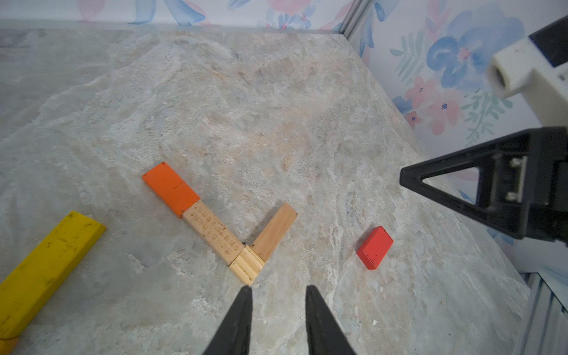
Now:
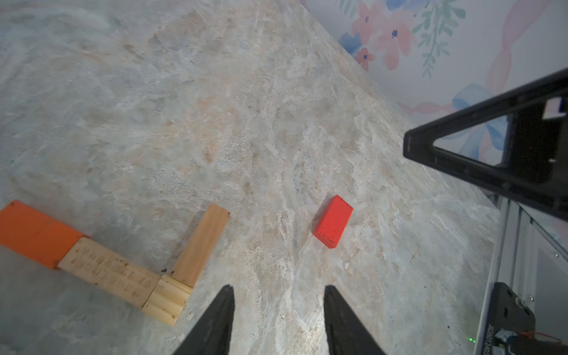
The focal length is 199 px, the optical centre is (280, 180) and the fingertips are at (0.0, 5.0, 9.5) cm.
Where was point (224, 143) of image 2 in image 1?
[296, 159]
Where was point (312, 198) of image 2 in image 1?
[359, 223]
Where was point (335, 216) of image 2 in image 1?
[377, 243]
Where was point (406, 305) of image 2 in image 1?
[430, 344]
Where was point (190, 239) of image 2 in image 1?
[267, 225]
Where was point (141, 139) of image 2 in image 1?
[241, 141]
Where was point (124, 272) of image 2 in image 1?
[222, 233]
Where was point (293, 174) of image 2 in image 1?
[345, 198]
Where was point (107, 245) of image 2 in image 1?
[209, 211]
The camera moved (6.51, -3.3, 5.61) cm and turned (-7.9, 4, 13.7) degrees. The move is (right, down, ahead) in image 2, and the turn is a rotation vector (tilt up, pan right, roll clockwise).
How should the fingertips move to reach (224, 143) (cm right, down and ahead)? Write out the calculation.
Match in image 1: (296, 159)
Lens distortion: small
With the camera's turn undone = (296, 159) rotated by (7.9, -4, -13.7) degrees = (274, 129)
Disparity in x = 274 - 224 = 50 px
Pixels from centre = 274 - 280 = -6 px
Depth = (focal length · move right - pixels from centre · move ahead) / disparity = (199 · 6.51 - (-6) · 5.61) / 50 = (1295.49 - (-33.66)) / 50 = 1329.15 / 50 = 26.6 cm
Right of the camera ≈ -7.5 cm
Down from the camera ≈ -4.6 cm
Offset = (right, down, depth) - fingertips = (-7.5, -4.6, 26.6) - (0.0, 5.0, 9.5) = (-7.5, -9.6, 17.1) cm
Would the fingertips close on that exact spot? no
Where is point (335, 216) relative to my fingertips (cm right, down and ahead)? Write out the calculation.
Match in image 1: (377, 243)
Lens distortion: small
With the camera's turn undone = (377, 243) rotated by (7.9, -4, -13.7) degrees = (366, 191)
Disparity in x = 366 - 335 = 31 px
Pixels from centre = 366 - 280 = 86 px
Depth = (focal length · move right - pixels from centre · move ahead) / disparity = (199 · 6.51 - 86 · 5.61) / 31 = (1295.49 - 482.46) / 31 = 813.03 / 31 = 26.2 cm
Right of the camera ≈ 7.2 cm
Down from the camera ≈ 4.5 cm
Offset = (right, down, depth) - fingertips = (7.2, 4.5, 26.2) - (0.0, 5.0, 9.5) = (7.2, -0.5, 16.7) cm
Would the fingertips close on that exact spot? no
